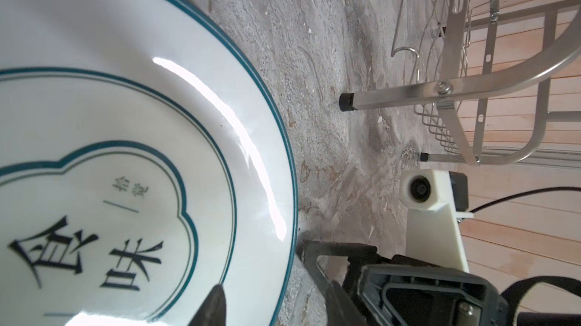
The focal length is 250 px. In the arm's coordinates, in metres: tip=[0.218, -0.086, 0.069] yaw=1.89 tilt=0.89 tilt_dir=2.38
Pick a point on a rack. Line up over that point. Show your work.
Rack: pixel (440, 84)
Going straight down, the gripper lands at: (202, 247)
Gap right in the image ≈ 0.137 m
Gap up in the image ≈ 0.086 m
Image right, in the arm's axes = (cos(yaw), sin(yaw)) = (cos(1.89), sin(1.89)) = (-0.314, 0.949)
Image up, in the arm's axes = (-sin(yaw), cos(yaw)) = (-0.949, -0.314)
Move = gap right × image right + gap up × image up = 0.137 × (-0.314, 0.949) + 0.086 × (-0.949, -0.314) = (-0.125, 0.103) m
New position = tip + move = (0.218, -0.086) + (-0.125, 0.103) = (0.093, 0.017) m
Length of the move = √((-0.125)² + 0.103²) = 0.162 m
Lined up already (within 0.02 m)? 0.162 ≥ 0.02, so no
